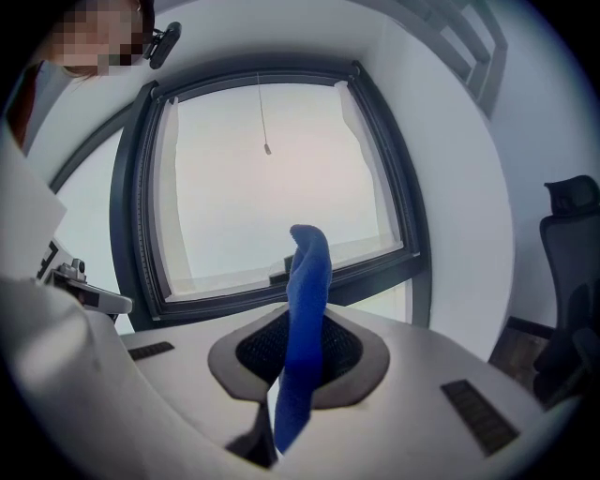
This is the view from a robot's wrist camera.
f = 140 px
Which of the two, point (287, 235) or the cloth near (306, 309), is further from the camera?
A. the cloth near (306, 309) B. point (287, 235)

B

Is point (172, 222) at less than 0.2 meters from the camera?
A. Yes B. No

B

What's the camera depth reading for point (393, 280)?
A. 0.830 meters B. 0.384 meters

B

